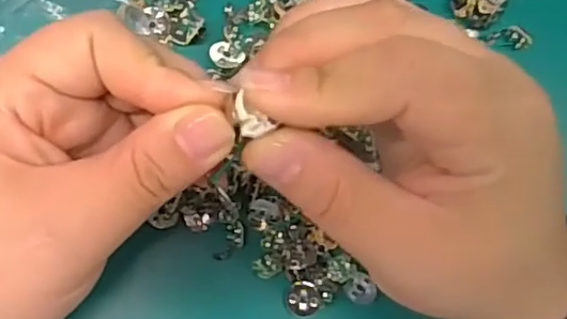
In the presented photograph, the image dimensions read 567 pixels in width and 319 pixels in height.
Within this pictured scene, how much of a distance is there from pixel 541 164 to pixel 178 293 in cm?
26.7

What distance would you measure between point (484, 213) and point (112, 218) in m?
0.100

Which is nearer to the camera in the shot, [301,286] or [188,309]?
[301,286]

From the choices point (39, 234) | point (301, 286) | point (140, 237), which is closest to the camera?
point (39, 234)

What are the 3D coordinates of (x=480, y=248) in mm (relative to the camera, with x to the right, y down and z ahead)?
(56, 26, 187)

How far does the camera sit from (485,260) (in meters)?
0.191

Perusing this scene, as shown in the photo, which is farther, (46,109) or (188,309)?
(188,309)

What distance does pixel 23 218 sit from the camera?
0.515ft

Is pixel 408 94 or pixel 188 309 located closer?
pixel 408 94

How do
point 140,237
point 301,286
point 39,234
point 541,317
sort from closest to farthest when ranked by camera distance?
1. point 39,234
2. point 541,317
3. point 301,286
4. point 140,237

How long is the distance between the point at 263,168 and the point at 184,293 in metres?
0.245

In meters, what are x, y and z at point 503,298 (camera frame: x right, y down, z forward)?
(0.067, 0.043, 0.203)

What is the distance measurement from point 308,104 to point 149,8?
151mm

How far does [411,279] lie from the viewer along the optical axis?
189 millimetres

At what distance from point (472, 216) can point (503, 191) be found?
0.011 metres

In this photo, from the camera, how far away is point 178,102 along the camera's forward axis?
0.551ft

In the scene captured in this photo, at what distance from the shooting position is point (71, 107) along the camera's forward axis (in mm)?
170

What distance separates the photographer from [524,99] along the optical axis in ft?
0.551

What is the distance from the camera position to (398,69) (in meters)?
0.157

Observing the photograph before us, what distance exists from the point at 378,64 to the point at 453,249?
61 mm

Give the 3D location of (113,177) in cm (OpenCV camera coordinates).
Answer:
(-4.4, 0.5, 16.5)

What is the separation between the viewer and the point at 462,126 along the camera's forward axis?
16.4cm

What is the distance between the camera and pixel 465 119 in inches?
6.41
